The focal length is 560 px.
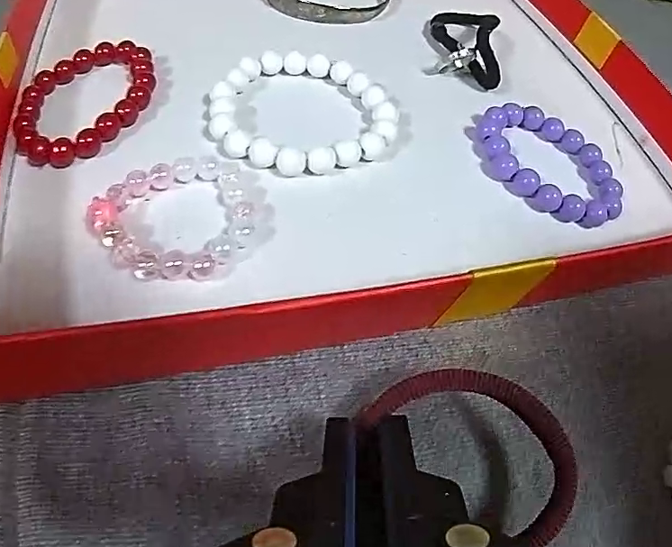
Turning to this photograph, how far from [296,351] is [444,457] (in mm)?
46

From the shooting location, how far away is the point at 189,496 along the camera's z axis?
4.62 inches

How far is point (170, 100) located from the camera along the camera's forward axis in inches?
7.60

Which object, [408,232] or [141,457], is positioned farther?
[408,232]

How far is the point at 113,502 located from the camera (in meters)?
0.114

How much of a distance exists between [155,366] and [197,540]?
4.2 cm

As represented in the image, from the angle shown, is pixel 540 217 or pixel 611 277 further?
pixel 540 217

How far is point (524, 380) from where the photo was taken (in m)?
0.145

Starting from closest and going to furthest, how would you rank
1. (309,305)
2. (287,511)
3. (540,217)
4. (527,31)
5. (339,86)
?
(287,511)
(309,305)
(540,217)
(339,86)
(527,31)

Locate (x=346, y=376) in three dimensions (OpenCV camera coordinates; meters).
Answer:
(0.003, 0.026, 0.140)

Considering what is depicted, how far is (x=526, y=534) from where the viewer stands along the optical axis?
0.111m

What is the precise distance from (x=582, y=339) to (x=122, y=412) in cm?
13.3

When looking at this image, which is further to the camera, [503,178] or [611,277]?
[503,178]

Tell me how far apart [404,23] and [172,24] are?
0.109 metres

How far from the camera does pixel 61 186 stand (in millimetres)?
164

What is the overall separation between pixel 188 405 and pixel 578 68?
0.802ft

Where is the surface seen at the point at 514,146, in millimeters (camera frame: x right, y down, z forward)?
(68, -49, 201)

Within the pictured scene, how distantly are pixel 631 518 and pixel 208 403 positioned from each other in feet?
0.384

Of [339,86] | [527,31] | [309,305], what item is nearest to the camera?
[309,305]

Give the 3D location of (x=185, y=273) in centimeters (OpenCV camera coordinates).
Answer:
(-4.1, 0.0, 14.6)

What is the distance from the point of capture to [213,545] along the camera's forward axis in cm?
11.1

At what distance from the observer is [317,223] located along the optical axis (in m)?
0.165

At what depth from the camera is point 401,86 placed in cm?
21.2
